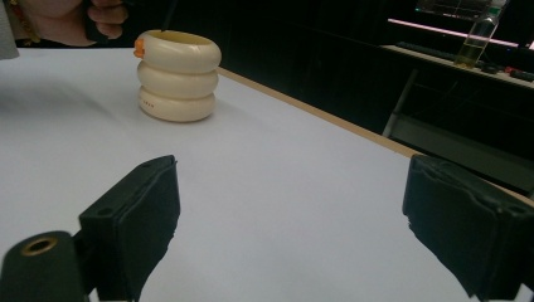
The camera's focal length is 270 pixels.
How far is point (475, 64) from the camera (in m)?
1.08
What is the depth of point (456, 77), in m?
0.97
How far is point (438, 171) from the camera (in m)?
0.08
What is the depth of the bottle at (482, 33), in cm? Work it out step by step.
Actual size ≈ 7.7 cm
Edge pixels: (471, 28), (490, 38)
Size in the image = √((490 − 471)² + (38 − 28)²) = 21 px
Depth = focal length × actual size / size in the image = 270 × 7.7 / 21 = 99.0 cm
